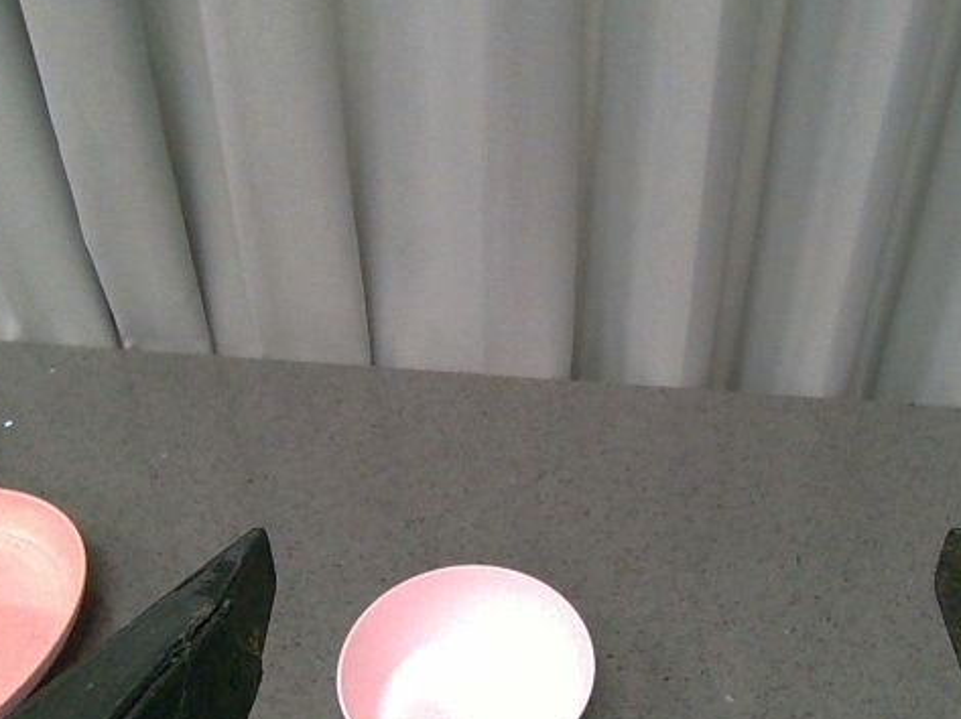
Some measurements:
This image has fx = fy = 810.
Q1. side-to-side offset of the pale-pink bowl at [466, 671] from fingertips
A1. 1.6 inches to the left.

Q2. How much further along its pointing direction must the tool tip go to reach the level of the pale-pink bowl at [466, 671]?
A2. Around 8.7 inches.

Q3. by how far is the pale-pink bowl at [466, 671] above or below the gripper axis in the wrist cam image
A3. 11.6 inches down.

